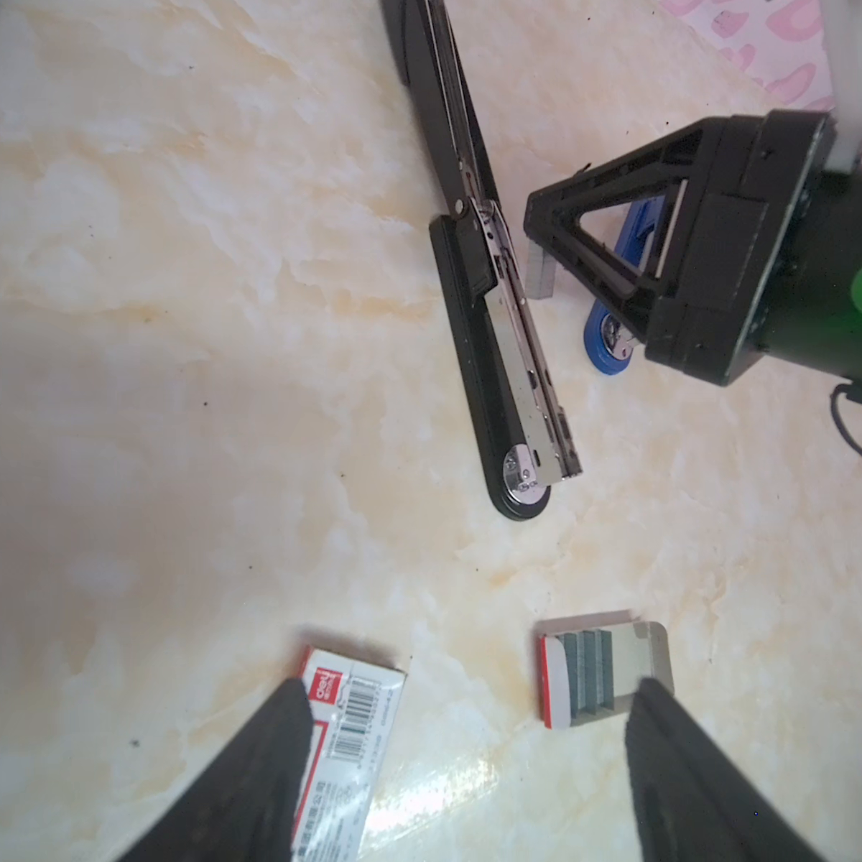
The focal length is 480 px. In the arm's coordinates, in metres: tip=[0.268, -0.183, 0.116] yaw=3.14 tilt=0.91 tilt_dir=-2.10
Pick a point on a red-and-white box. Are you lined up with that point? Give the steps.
Red-and-white box: at (353, 689)
Going straight down, the gripper lands at: (314, 652)
Offset right in the picture: about 0.014 m
Offset up in the picture: about -0.012 m
Picture right, in the arm's axes = (cos(yaw), sin(yaw)) = (cos(3.14), sin(3.14)) = (-1.000, 0.002)
Picture up, in the arm's axes = (-sin(yaw), cos(yaw)) = (-0.002, -1.000)
Move = offset right * picture right + offset up * picture up = 0.014 * (-1.000, 0.002) + (-0.012) * (-0.002, -1.000) = (-0.014, 0.012) m
Target = tip + move = (0.268, -0.183) + (-0.014, 0.012) = (0.254, -0.171) m
Distance to move = sqrt((-0.014)^2 + 0.012^2) = 0.018 m
Lined up (within 0.02 m)? 0.018 < 0.02, so yes
